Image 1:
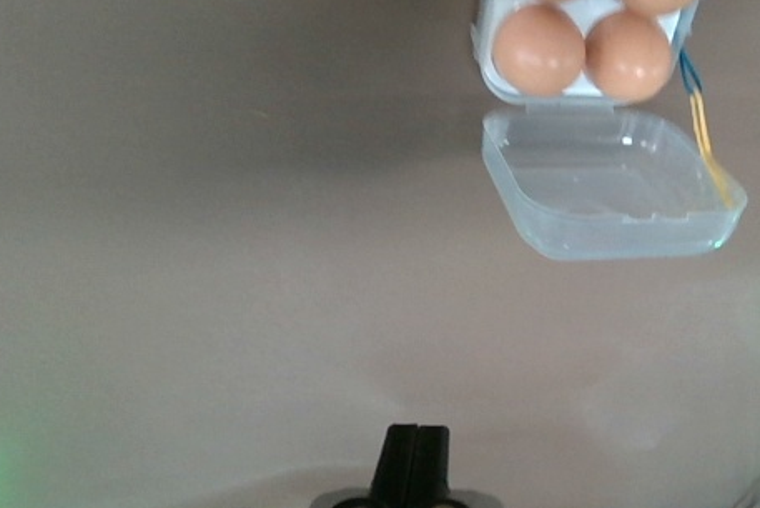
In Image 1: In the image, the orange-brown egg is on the right.
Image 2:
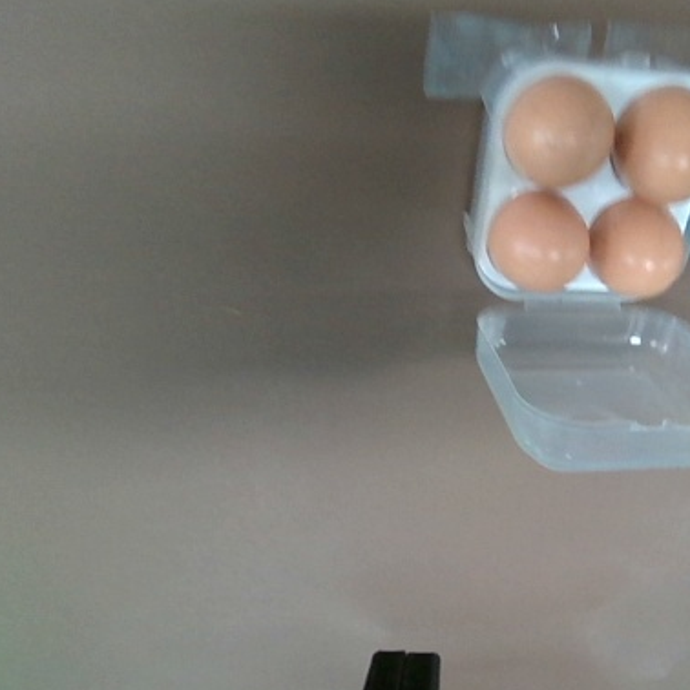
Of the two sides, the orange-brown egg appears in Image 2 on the right.
